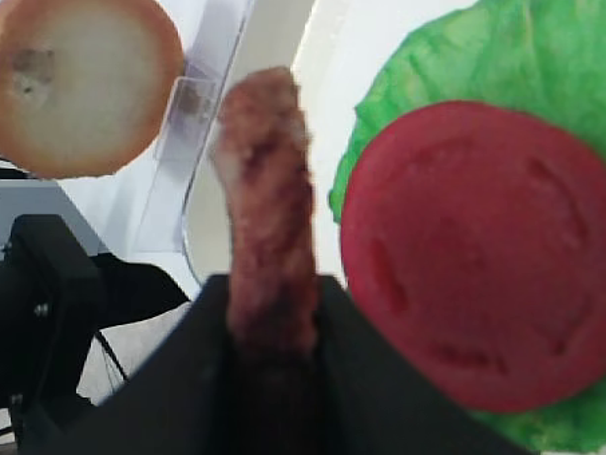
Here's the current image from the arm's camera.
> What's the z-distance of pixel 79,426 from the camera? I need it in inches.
Roughly 2.8 in.
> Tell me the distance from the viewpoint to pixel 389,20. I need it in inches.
Approximately 9.1 in.
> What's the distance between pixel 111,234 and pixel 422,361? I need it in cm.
I get 24.9 cm.
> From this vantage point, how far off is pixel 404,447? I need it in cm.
Maybe 6.7 cm.
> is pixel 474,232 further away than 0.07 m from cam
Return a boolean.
True
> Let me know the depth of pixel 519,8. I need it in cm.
16.8 cm, roughly.
